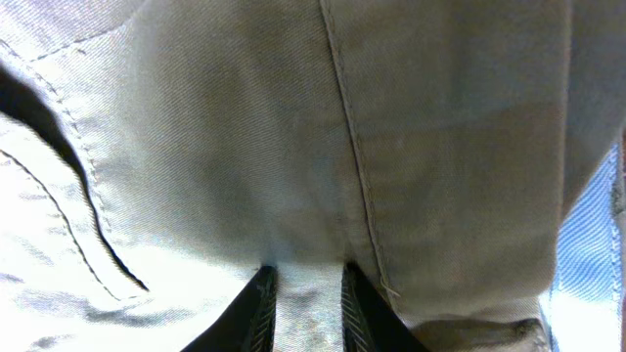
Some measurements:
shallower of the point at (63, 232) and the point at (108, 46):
The point at (108, 46).
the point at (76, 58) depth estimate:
0.090 meters.
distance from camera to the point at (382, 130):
0.083 meters.
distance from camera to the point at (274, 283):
0.093 meters.
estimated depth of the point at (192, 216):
0.100 meters.
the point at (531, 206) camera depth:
0.083 meters.
